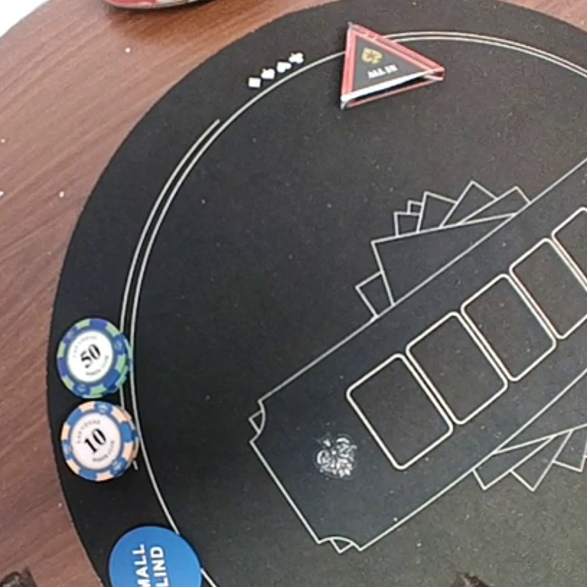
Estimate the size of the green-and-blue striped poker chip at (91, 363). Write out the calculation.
Real span ~ 4.1 cm
Edges: (76, 394), (111, 323)
Span in the image = sqrt((111 - 76)**2 + (394 - 323)**2) = 79 px
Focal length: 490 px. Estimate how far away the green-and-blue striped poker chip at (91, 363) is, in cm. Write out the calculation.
Depth = focal length * real span / span in the image = 490 * 4.1 / 79 = 25.4 cm
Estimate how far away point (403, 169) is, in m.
0.237
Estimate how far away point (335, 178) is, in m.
0.244
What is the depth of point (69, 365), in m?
0.243
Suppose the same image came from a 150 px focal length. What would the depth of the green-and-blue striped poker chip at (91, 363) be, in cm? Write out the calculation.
Depth = focal length * real span / span in the image = 150 * 4.1 / 79 = 7.8 cm
